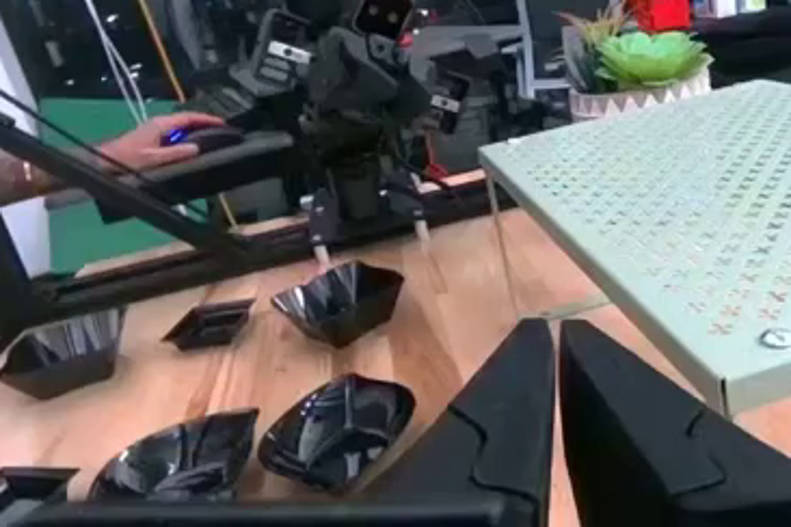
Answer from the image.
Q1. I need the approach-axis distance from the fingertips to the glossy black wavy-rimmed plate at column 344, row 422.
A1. 23.1 centimeters

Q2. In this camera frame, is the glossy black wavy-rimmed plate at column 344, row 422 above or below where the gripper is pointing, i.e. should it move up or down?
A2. down

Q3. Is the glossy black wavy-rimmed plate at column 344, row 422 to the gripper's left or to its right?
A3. left

